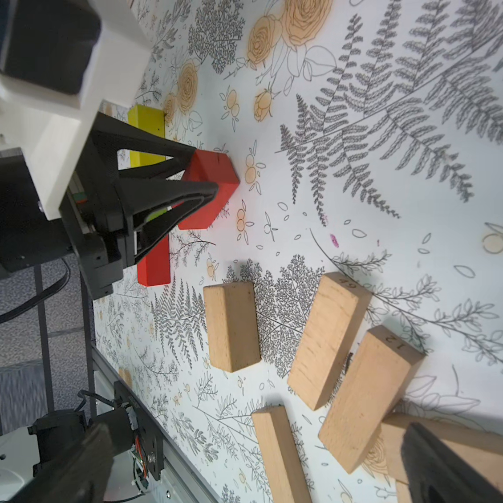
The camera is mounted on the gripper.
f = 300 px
Centering the claw on the red block at [224, 172] means moving it 1 inch to the left and 2 inches up.
The forward distance from the fingertips along the gripper's pointing direction to the red block at [224, 172] is 7 inches.
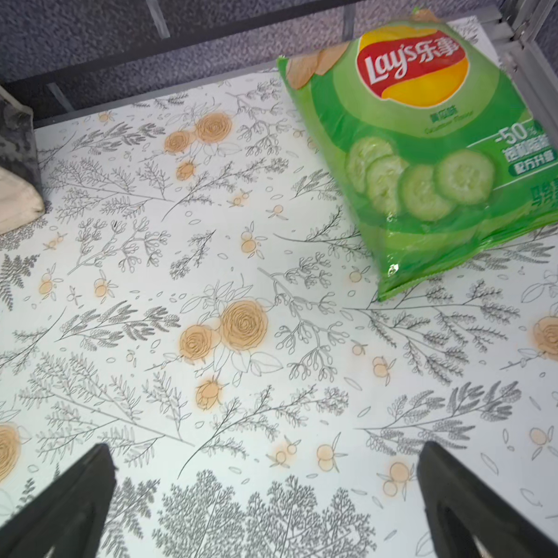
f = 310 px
Centering the claw on the green crisp bag at [433, 160] means moving it 4 inches to the right and 2 inches up.
The forward distance from the fingertips along the gripper's pointing direction to the green crisp bag at [433, 160] is 6 inches.
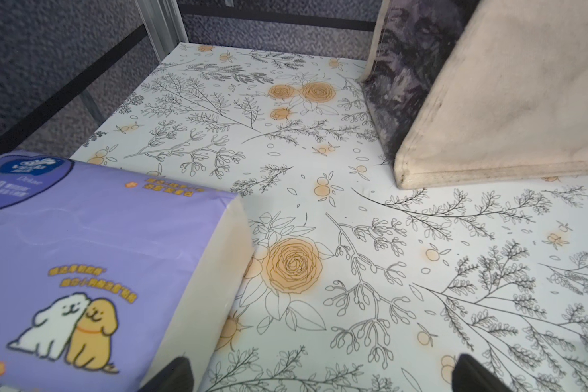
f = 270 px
Centering the claw on the purple tissue pack at [55, 268] means moving it 4 inches to the left and 1 inch up.
The forward distance from the fingertips along the gripper's pointing direction to the purple tissue pack at [55, 268] is 1 inch.
